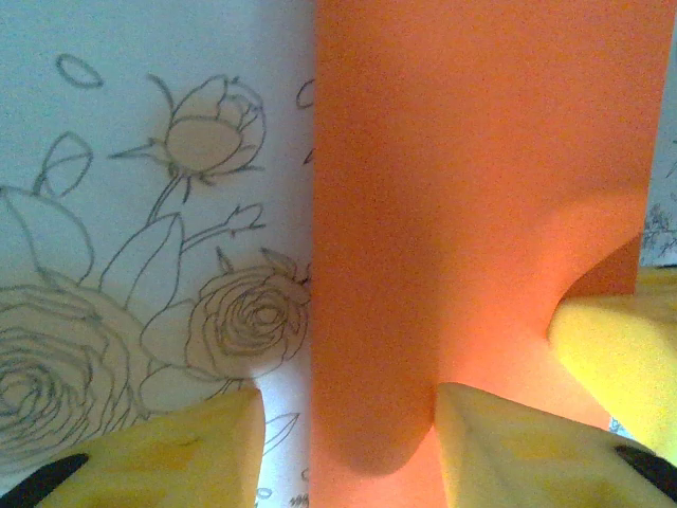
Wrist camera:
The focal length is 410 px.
Q: how far between the paper near (465, 212) and the point at (508, 389)
Roughly is fine.
A: 5 cm
Q: Order the paper near (465, 212) and the point at (113, 292) by distance to the camera: which is closest?
A: the point at (113, 292)
Q: Tell me the distance between the camera and the point at (508, 389). Roughly is fine.
A: 12 cm
Q: Compute the depth difference, the point at (455, 294) minus the point at (136, 188). Roughly is fine.
A: 3 cm
Q: Is the gap between the camera and the point at (379, 144) smaller than 20 cm?
A: yep
Q: I'd like to know the distance between the point at (379, 144) and the point at (136, 188). Roughly is fine.
A: 5 cm
Q: What's the distance to the point at (270, 150) from the camera position? Roughly is fine.
A: 8 cm
Q: distance camera the point at (159, 133)
Roughly is fine.
A: 7 cm
